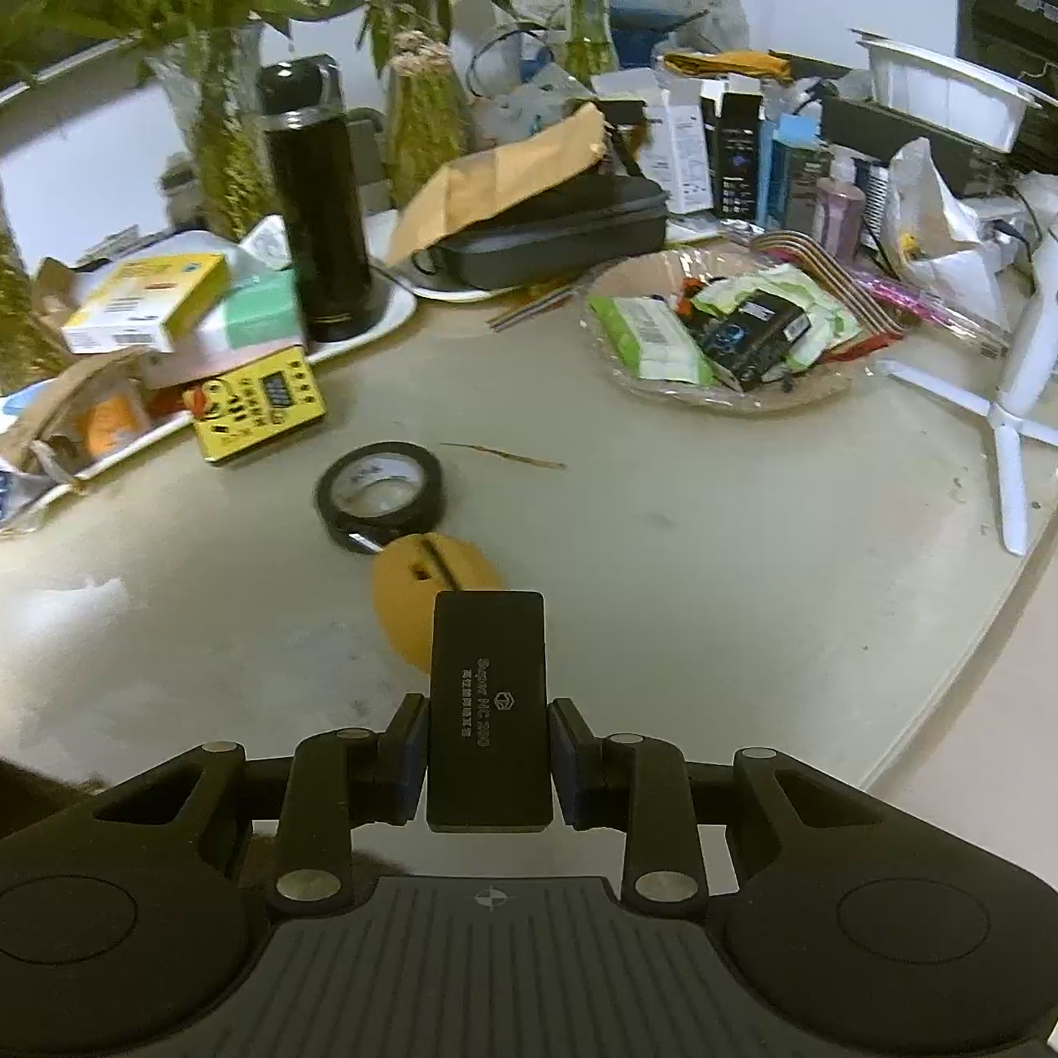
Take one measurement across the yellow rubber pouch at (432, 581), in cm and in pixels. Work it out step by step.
Physical size ~ 5.3 cm
Edges: (386, 634), (466, 542)
Size in the image = sqrt((466 - 386)**2 + (634 - 542)**2) = 122 px
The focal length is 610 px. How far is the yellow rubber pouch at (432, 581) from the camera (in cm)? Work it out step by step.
Distance = focal length * physical size / size in the image = 610 * 5.3 / 122 = 26.5 cm
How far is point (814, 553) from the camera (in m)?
0.297
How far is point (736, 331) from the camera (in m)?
0.365
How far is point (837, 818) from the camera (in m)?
0.070
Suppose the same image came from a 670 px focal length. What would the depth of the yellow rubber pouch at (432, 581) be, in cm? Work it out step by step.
Distance = focal length * physical size / size in the image = 670 * 5.3 / 122 = 29.1 cm
